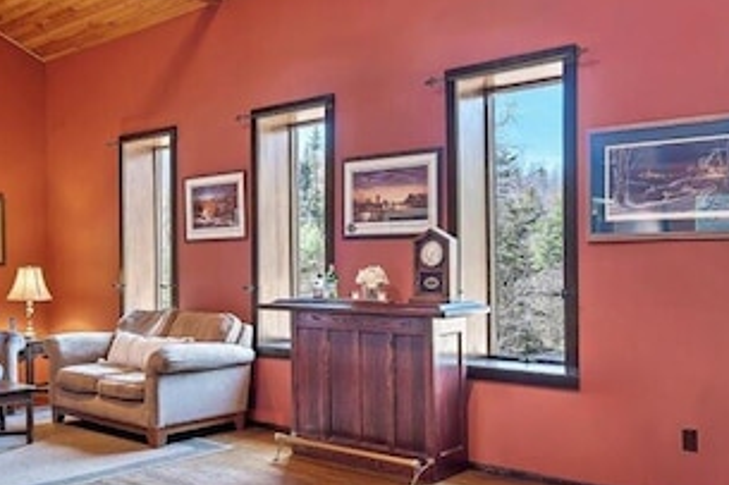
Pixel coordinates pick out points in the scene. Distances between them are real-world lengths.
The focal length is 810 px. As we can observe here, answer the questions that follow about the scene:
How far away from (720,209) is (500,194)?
4.39 feet

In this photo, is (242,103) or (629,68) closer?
(629,68)

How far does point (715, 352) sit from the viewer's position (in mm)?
4329

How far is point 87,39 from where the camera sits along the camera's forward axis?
7.56 metres

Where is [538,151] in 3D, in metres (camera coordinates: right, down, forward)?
(1.03, -0.55, 5.13)

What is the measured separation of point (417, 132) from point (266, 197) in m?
1.50

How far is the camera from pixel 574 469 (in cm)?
473

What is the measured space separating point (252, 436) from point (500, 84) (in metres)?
3.08

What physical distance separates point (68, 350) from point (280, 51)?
2.95 meters

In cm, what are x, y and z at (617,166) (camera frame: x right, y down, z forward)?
(134, -41, 463)

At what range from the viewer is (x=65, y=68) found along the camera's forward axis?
795cm

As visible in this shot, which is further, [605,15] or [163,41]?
[163,41]

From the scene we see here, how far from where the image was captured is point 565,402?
479cm

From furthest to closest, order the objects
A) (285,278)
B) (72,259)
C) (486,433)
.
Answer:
1. (72,259)
2. (285,278)
3. (486,433)

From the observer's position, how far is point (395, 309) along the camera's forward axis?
4.89 metres

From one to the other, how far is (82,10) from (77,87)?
92cm

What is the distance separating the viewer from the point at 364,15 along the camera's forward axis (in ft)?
18.7

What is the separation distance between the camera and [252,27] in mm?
6384

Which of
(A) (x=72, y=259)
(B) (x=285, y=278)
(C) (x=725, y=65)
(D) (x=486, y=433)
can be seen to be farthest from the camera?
(A) (x=72, y=259)

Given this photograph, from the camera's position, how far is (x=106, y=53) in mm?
7515

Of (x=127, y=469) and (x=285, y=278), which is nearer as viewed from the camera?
(x=127, y=469)

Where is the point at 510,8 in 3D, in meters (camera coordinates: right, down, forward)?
(0.85, -1.40, 5.03)

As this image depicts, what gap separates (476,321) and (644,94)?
5.52 ft
